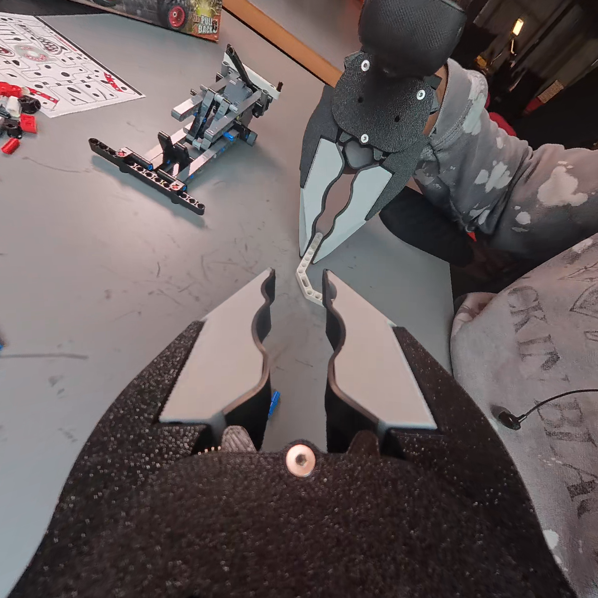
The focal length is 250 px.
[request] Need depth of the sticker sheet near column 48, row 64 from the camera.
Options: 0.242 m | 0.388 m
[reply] 0.242 m
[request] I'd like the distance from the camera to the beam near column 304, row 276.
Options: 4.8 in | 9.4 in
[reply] 9.4 in
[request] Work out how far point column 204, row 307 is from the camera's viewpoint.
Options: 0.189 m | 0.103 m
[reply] 0.189 m
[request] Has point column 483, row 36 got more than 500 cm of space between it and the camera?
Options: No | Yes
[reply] No
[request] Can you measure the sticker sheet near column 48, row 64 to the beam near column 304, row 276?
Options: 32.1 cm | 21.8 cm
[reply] 32.1 cm
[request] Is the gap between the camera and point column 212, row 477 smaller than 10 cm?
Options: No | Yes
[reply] Yes
